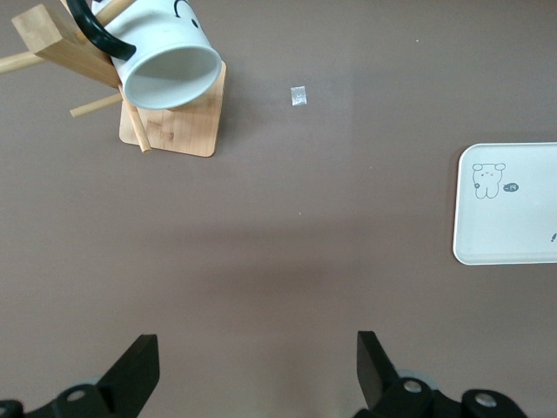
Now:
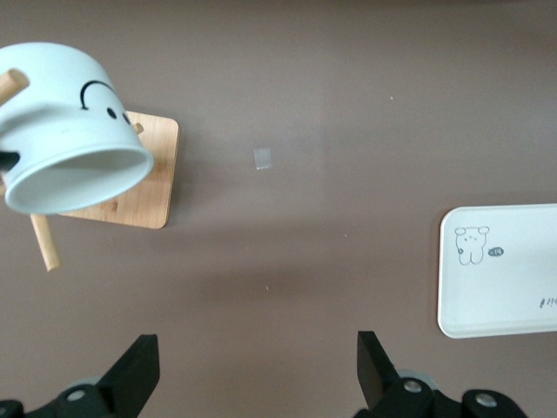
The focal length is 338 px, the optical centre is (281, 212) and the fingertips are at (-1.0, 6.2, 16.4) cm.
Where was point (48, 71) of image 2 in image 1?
out of view
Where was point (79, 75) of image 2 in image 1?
out of view
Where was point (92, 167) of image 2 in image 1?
[172, 78]
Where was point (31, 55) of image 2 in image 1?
out of view
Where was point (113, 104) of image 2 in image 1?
[195, 17]
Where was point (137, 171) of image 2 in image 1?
[206, 80]
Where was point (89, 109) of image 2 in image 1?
[180, 17]
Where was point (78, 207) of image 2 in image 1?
[161, 108]
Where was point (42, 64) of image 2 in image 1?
out of view
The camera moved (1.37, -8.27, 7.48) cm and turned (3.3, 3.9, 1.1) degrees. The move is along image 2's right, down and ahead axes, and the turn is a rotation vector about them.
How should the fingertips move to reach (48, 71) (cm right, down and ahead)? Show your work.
In image 1: out of view, so can't triangulate
Estimated depth ~ 20.9 cm
Right of the camera ~ -14.6 cm
Down from the camera ~ -8.8 cm
From the fingertips = (right, down, depth) - fingertips = (-14.6, -8.8, 20.9) - (-1.0, 6.2, 16.4) = (-13.6, -15.0, 4.5) cm
Between the fingers? no
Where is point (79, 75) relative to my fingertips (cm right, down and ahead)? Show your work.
In image 1: out of view, so can't triangulate
Estimated depth ~ 22.1 cm
Right of the camera ~ -13.3 cm
Down from the camera ~ -9.1 cm
From the fingertips = (right, down, depth) - fingertips = (-13.3, -9.1, 22.1) - (-1.0, 6.2, 16.4) = (-12.3, -15.3, 5.7) cm
Between the fingers? no
